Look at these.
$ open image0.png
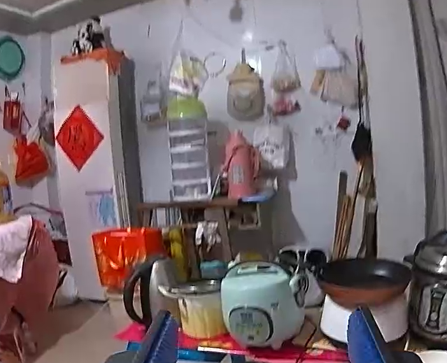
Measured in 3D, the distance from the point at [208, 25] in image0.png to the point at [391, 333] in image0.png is 2.35 metres.
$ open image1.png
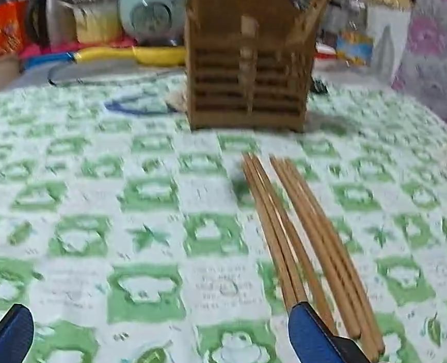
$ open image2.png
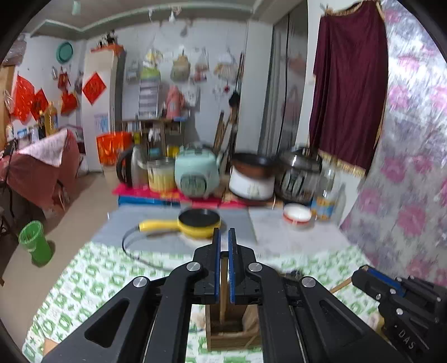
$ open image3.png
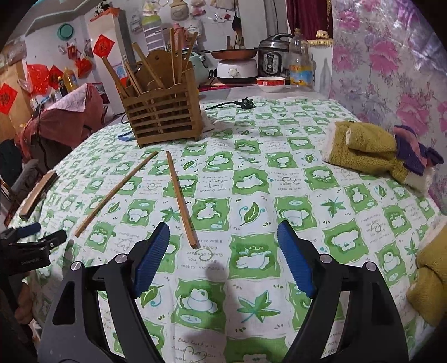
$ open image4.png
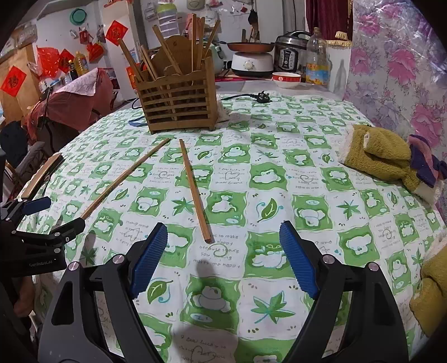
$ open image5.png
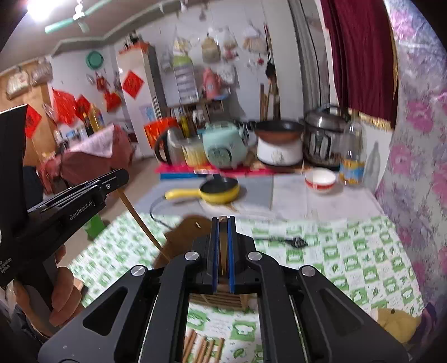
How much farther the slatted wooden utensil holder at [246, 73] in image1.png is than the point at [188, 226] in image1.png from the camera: 0.12 metres.
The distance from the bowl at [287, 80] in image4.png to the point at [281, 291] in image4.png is 0.67 metres.
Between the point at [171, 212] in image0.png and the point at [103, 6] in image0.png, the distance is 1.65 metres.
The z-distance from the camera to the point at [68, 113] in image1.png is 0.39 metres.
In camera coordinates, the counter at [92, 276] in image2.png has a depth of 0.31 metres.
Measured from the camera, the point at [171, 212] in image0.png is 2.56 metres away.
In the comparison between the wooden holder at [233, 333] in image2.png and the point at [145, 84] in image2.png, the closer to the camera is the wooden holder at [233, 333] in image2.png.
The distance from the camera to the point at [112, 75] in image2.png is 1.42 metres.
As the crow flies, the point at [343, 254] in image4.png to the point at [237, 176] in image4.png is 0.15 metres.
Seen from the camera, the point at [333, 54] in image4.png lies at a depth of 0.57 metres.
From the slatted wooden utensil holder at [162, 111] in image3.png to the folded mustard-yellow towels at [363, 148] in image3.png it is 0.34 metres.
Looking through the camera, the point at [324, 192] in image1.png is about 0.29 metres away.
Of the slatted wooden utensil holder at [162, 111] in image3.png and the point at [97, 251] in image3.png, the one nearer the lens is the point at [97, 251] in image3.png.
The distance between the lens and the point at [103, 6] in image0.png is 2.69 metres.
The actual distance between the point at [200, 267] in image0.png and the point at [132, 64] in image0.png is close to 1.57 metres.
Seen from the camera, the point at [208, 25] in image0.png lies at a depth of 2.60 metres.
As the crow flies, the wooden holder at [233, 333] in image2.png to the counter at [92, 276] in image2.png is 0.39 metres.
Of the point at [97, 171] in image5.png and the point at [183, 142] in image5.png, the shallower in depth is the point at [183, 142] in image5.png.
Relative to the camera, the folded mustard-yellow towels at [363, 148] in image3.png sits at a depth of 0.18 metres.
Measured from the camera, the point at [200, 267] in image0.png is 2.24 metres away.
